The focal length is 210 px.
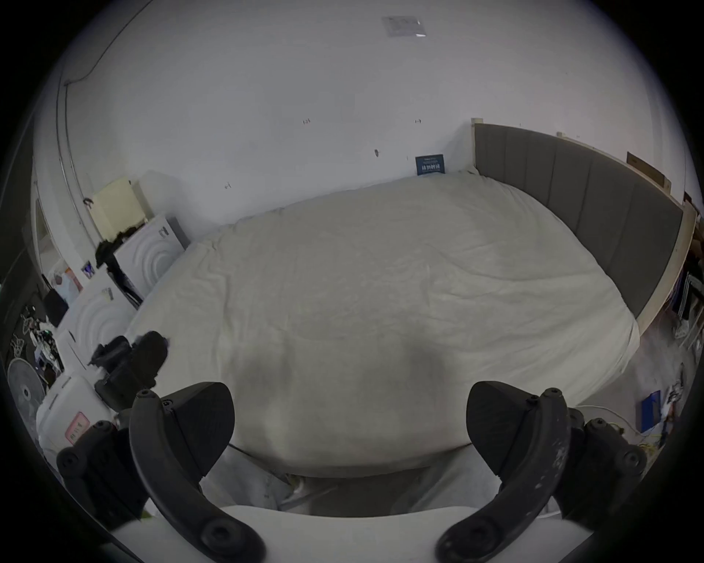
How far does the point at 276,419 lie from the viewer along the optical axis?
300mm

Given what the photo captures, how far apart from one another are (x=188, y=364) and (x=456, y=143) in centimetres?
159.6

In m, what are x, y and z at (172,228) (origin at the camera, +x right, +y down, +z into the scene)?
(-1.532, -0.458, 1.298)

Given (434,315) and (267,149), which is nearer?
(434,315)

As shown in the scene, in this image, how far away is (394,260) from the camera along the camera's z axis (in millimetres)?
537

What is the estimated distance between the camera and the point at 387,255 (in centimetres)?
56.0

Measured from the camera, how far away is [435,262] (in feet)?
1.62

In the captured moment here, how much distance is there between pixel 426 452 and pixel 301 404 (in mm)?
221

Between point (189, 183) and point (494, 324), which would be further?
point (189, 183)

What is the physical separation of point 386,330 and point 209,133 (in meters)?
1.51

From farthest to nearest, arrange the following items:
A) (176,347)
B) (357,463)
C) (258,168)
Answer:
(258,168), (176,347), (357,463)

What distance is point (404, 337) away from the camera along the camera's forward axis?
37.4 cm

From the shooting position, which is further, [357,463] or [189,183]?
[189,183]

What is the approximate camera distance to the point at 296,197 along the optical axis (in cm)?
122.6

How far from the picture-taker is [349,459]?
23.6cm

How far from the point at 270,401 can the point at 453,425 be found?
317mm

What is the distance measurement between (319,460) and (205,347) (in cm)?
41.2

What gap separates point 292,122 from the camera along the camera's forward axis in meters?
0.92

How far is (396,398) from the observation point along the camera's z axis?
29.6 cm

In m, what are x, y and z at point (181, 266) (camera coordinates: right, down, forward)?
(-0.979, -0.089, 0.931)

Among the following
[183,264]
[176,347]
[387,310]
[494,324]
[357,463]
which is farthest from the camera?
[183,264]

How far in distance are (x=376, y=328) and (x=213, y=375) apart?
39.2cm

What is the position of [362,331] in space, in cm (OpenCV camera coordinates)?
(1.9, 9.7, 40.7)
